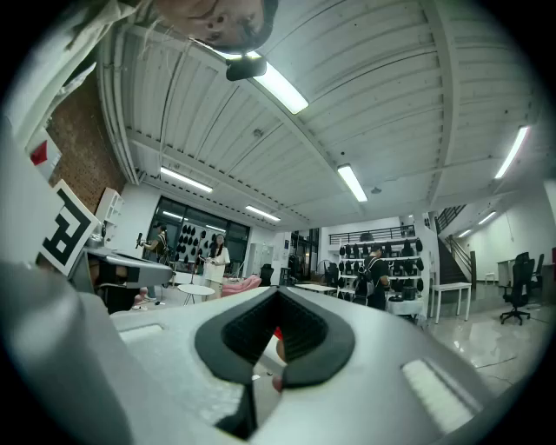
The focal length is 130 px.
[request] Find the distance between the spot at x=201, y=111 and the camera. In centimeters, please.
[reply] The spot at x=201, y=111 sits about 131.4 centimeters away.
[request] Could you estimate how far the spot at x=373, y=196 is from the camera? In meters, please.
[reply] About 2.789 meters from the camera.
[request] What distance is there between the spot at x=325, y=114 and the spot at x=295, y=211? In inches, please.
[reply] About 123.5 inches.
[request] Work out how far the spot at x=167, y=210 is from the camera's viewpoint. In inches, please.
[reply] Roughly 138.7 inches.
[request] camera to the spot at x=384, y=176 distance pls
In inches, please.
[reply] That's 81.7 inches.
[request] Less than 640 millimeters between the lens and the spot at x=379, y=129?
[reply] No
